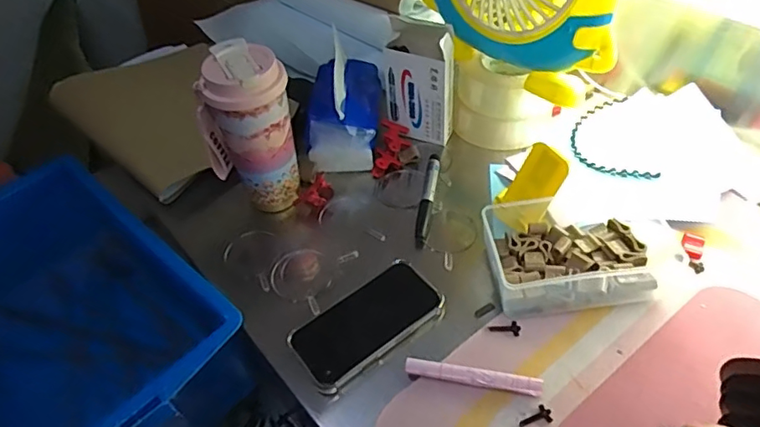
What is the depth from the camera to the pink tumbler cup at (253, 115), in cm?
61.5
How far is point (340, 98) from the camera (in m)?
0.664
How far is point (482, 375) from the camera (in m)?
0.490
